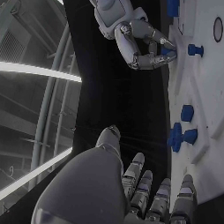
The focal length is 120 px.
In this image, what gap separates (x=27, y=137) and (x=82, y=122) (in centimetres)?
149.2

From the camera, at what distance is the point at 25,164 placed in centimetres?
208.9

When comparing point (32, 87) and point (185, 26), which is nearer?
point (185, 26)

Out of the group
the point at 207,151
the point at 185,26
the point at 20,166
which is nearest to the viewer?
the point at 207,151

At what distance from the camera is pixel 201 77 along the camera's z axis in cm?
13.3

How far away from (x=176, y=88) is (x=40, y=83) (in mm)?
2850

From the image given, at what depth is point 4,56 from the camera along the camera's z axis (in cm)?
172.9

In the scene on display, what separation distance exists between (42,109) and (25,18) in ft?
6.03

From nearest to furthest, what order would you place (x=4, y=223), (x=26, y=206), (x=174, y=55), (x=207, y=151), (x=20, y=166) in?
(x=207, y=151), (x=174, y=55), (x=4, y=223), (x=26, y=206), (x=20, y=166)

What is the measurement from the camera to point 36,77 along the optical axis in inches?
92.84

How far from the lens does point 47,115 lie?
2.22 m

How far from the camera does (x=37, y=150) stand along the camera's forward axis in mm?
1917

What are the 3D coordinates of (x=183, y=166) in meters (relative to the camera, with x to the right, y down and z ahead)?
(0.135, 0.075, 0.194)

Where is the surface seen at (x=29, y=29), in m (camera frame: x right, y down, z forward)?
(-1.836, -1.636, 2.229)

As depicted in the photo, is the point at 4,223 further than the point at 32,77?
No

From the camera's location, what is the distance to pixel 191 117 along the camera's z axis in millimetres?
159

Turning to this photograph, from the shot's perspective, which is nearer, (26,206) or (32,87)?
(26,206)

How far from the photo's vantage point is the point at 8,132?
176.2 cm

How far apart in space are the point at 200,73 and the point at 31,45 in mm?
3183

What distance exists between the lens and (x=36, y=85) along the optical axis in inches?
92.84

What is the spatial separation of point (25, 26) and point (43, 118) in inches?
72.13

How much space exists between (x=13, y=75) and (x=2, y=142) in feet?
3.50

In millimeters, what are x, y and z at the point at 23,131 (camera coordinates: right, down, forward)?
(-1794, 241, 2026)
